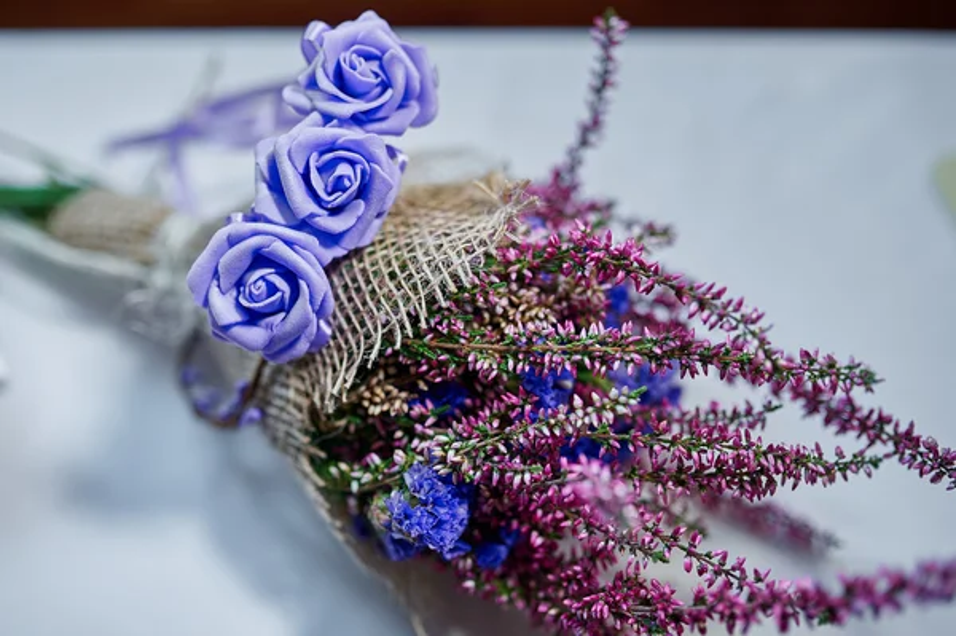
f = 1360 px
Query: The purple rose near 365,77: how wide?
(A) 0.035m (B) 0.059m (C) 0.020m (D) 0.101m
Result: (A)
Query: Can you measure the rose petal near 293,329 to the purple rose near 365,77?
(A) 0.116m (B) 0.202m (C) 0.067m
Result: (C)
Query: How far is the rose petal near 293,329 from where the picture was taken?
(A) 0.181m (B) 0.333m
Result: (B)
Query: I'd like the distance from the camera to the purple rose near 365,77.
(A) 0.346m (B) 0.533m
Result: (A)
